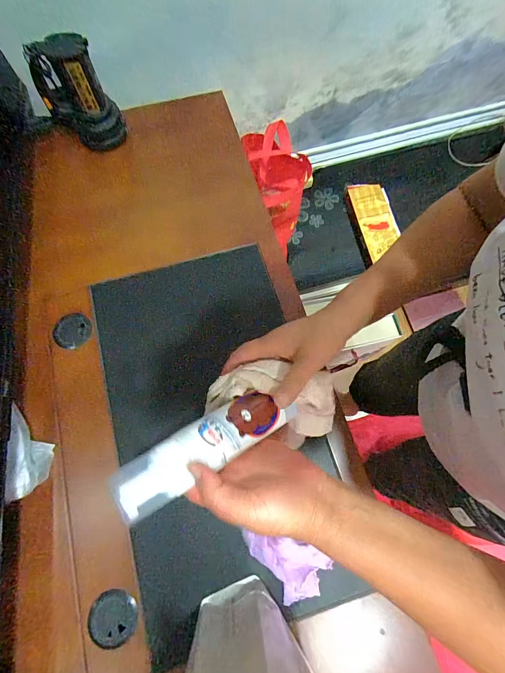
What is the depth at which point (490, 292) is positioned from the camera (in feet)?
0.765

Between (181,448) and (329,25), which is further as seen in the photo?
(329,25)

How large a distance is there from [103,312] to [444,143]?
1.324m

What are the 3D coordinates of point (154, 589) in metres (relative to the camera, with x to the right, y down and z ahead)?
(-0.136, 0.352, 0.449)

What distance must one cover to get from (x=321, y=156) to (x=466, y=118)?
533 millimetres

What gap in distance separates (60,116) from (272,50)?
48.7 cm

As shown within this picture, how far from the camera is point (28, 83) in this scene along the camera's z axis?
2.029 ft

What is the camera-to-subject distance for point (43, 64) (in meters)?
0.547

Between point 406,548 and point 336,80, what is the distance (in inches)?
40.61

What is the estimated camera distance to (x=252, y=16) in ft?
2.200

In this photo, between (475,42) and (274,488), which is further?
(475,42)

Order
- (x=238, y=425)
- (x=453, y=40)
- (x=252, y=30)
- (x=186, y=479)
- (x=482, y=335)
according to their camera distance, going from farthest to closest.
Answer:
(x=453, y=40)
(x=252, y=30)
(x=238, y=425)
(x=186, y=479)
(x=482, y=335)

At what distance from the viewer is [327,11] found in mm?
700

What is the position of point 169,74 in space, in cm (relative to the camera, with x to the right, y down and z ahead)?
(-19.8, -62.7, 76.9)

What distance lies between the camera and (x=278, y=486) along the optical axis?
258 mm

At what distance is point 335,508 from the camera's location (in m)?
0.257

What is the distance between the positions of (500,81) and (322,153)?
584mm

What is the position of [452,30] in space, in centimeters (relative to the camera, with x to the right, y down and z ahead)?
(50.9, -77.7, 81.7)

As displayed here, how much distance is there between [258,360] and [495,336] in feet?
0.681

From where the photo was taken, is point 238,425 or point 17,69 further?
point 17,69

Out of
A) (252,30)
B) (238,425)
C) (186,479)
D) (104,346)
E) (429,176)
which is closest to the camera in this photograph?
(186,479)

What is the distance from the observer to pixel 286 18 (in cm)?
68.1

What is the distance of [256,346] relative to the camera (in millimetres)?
357
